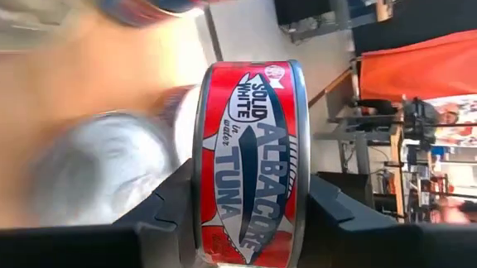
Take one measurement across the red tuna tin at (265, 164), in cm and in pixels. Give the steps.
Physical span ≈ 3.3 cm
Endpoints: (194, 161), (309, 167)
Span in the image = √((309 − 194)² + (167 − 161)²) = 115 px
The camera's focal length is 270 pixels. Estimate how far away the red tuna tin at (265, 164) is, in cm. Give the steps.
Depth = focal length × physical span ÷ span in the image = 270 × 3.3 ÷ 115 = 7.7 cm
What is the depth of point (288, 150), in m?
0.075
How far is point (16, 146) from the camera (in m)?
0.141
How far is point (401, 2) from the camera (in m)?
2.753
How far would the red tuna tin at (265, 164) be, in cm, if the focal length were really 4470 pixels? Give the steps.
Depth = focal length × physical span ÷ span in the image = 4470 × 3.3 ÷ 115 = 128.3 cm
